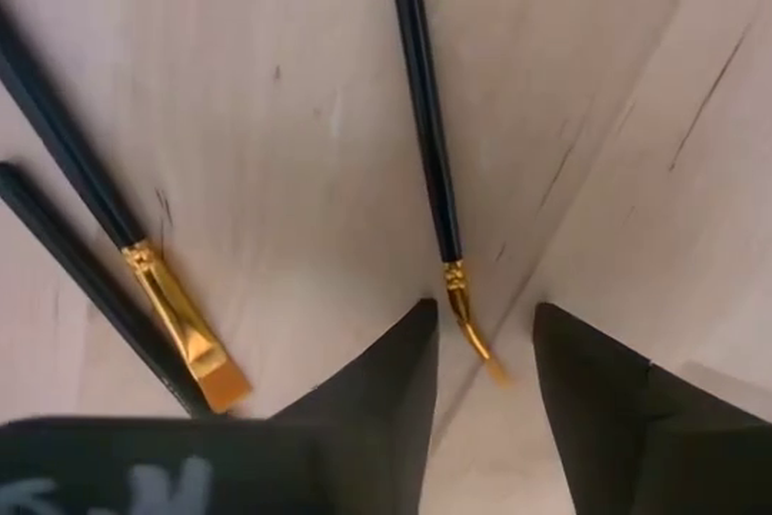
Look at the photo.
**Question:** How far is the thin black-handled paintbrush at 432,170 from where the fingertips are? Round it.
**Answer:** 4 centimeters

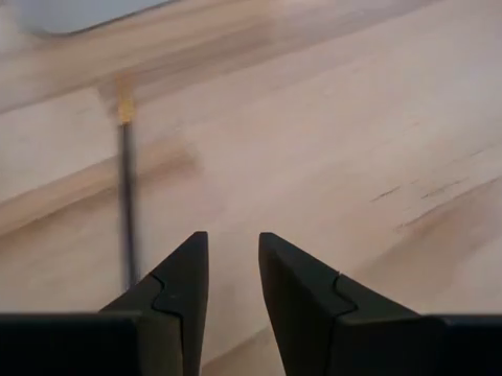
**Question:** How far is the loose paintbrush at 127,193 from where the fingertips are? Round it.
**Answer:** 6 centimeters

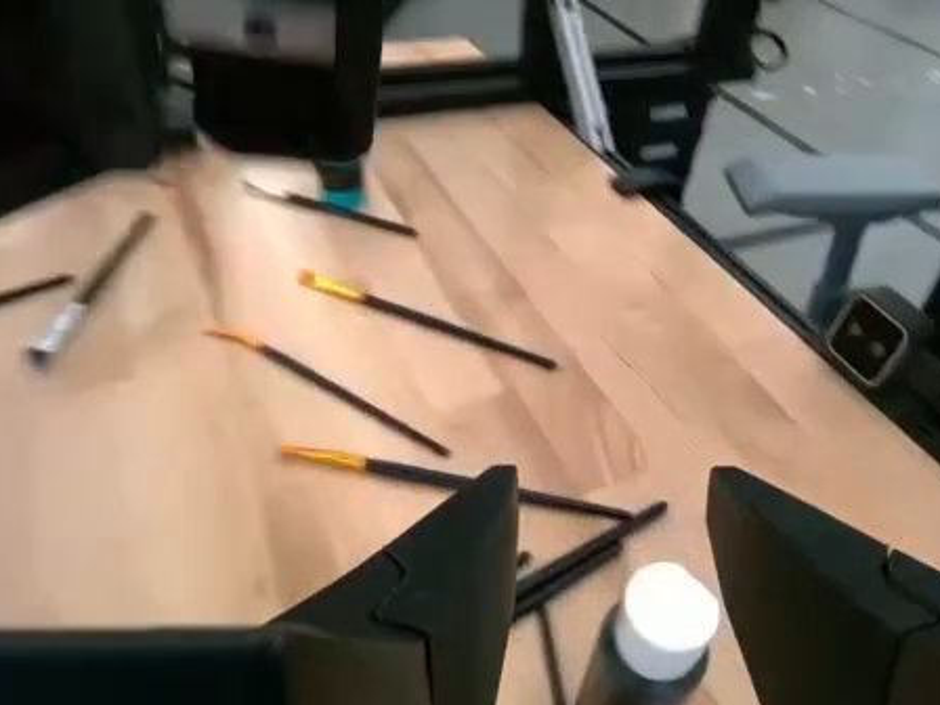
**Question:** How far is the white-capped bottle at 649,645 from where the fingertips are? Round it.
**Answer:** 9 centimeters

